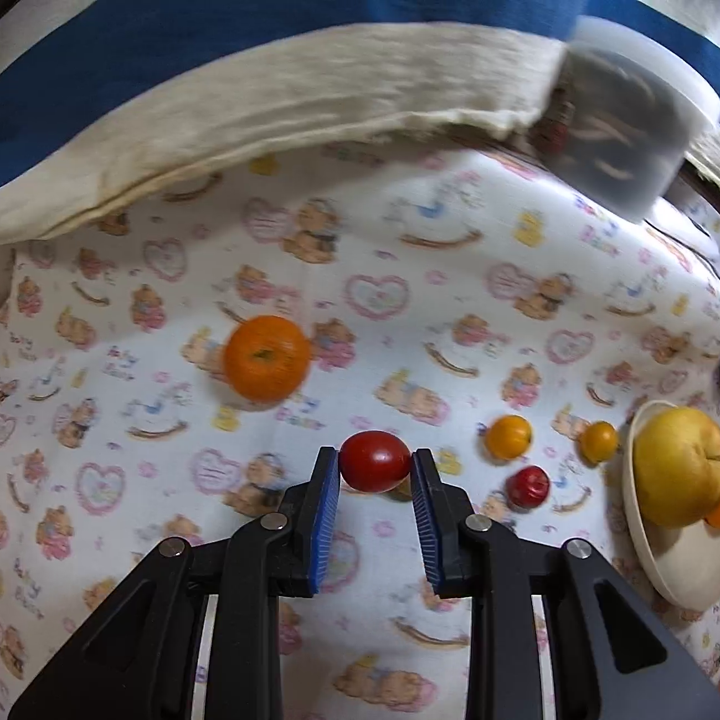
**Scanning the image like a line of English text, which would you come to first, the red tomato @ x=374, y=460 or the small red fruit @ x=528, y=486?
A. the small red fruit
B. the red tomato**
B

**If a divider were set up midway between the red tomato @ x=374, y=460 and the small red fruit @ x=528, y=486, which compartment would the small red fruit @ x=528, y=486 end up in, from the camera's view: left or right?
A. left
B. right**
B

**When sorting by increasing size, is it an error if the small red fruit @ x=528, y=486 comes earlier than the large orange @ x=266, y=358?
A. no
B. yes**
A

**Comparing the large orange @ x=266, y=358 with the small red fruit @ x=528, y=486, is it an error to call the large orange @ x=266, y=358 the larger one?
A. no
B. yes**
A

